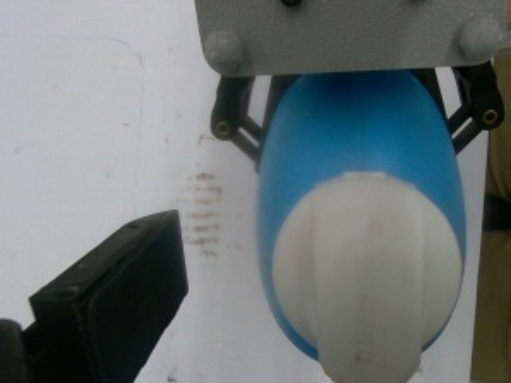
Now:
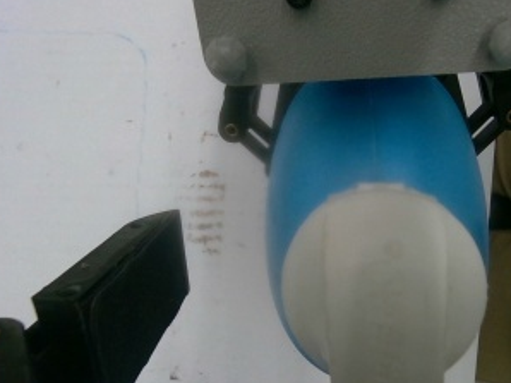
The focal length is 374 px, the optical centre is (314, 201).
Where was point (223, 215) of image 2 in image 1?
[220, 217]
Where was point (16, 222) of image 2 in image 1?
[13, 225]
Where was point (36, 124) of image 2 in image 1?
[33, 128]
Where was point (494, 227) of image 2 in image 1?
[490, 228]
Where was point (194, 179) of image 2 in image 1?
[191, 182]
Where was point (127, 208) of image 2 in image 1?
[124, 211]
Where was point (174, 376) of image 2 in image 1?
[171, 378]
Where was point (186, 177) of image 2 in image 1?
[182, 180]
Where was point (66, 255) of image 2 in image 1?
[63, 257]
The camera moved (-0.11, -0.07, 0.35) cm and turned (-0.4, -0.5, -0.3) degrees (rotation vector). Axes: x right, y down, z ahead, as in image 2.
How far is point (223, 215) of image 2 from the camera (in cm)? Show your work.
Match in image 1: (220, 217)
Lens distortion: small
Corrected for the turn = (220, 217) rotated by (0.4, 0.5, 0.3) degrees = (223, 214)
Shift in y = 214 − 215 = -1 px, too small to triangulate
Depth ≈ 32.0 cm
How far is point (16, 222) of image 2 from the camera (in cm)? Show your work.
Match in image 1: (13, 225)
Lens distortion: small
Corrected for the turn = (13, 225) rotated by (0.4, 0.5, 0.3) degrees = (18, 221)
Shift in x = 18 − 16 = 2 px, too small to triangulate
Depth ≈ 33.2 cm
